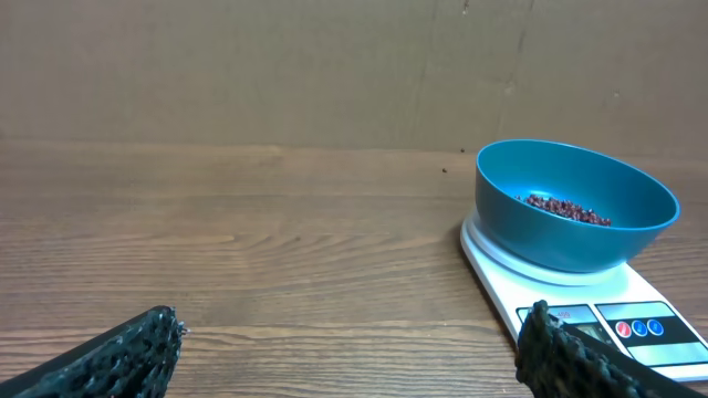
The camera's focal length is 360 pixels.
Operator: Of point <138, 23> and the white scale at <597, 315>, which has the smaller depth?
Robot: The white scale at <597, 315>
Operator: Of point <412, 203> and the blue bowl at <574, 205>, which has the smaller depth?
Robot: The blue bowl at <574, 205>
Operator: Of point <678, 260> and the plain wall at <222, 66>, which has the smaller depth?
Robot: Point <678, 260>
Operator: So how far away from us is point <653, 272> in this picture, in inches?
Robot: 14.9 inches
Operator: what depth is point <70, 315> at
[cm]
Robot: 28.7 centimetres
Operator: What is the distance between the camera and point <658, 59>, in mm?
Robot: 580 millimetres
